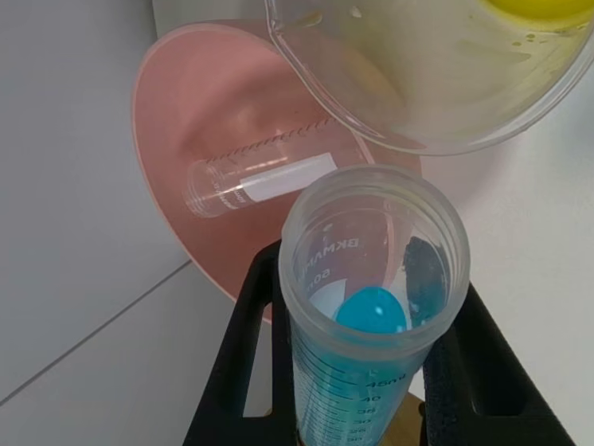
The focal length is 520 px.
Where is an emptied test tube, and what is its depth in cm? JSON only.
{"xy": [277, 166], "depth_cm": 24.0}
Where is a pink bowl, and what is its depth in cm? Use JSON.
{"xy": [220, 91], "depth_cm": 25.4}
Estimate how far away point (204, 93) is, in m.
0.252
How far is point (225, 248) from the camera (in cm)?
28.8
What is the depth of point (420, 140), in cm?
12.5
